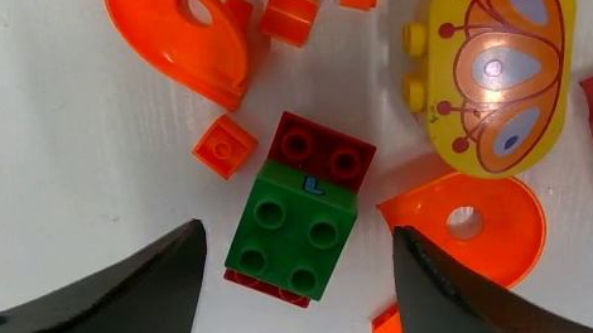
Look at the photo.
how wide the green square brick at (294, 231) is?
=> 3.0 centimeters
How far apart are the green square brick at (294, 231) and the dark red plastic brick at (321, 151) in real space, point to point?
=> 2.8 centimeters
